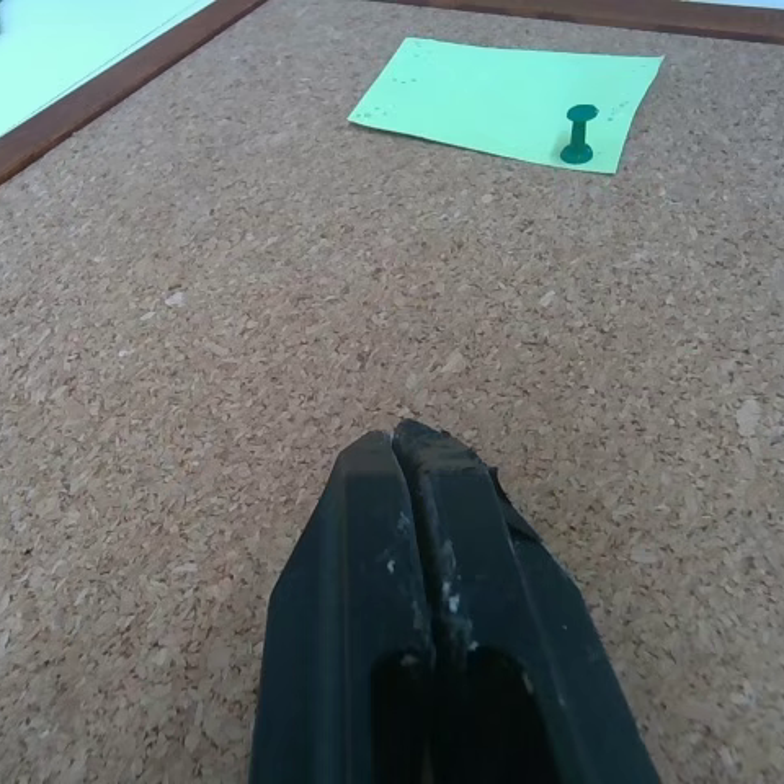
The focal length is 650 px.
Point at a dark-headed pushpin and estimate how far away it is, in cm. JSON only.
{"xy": [577, 134], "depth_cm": 15.3}
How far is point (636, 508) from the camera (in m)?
0.098
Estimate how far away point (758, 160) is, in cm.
15.0
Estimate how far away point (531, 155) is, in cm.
15.9
